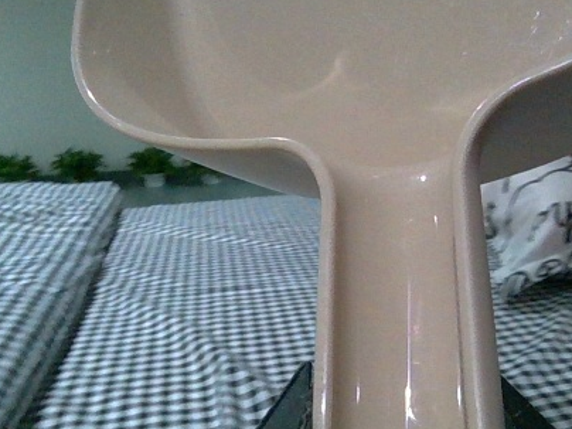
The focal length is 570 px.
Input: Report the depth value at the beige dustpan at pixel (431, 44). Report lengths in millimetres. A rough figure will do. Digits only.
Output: 175
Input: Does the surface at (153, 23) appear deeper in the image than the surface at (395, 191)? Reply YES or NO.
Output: YES
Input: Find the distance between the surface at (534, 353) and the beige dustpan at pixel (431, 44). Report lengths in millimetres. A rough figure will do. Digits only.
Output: 634
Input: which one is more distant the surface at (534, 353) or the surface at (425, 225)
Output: surface at (534, 353)
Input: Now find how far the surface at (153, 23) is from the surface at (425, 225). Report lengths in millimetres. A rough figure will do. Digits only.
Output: 152
